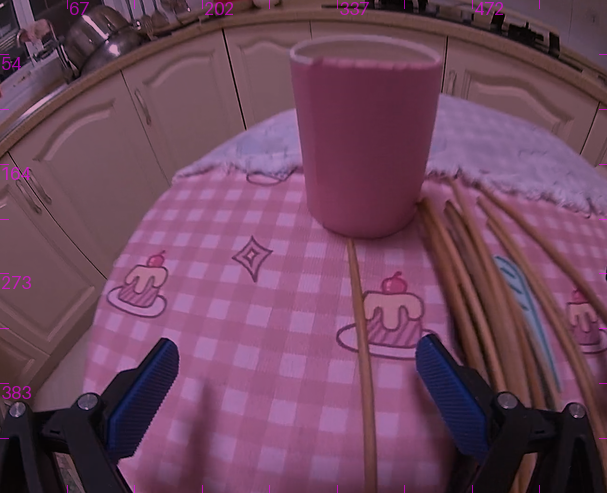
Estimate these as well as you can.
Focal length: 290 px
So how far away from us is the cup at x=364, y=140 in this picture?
12.9 cm
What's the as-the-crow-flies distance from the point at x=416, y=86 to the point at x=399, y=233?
9.7 cm
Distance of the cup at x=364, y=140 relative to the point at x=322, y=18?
78.5 cm
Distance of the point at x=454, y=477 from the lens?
8.7 cm
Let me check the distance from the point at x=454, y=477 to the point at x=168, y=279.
19.9 cm
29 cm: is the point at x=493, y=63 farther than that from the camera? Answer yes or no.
yes
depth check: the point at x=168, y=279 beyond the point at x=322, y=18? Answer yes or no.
no
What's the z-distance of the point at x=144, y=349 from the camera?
14.3 cm
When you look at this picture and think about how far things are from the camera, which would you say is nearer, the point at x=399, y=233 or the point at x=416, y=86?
the point at x=416, y=86
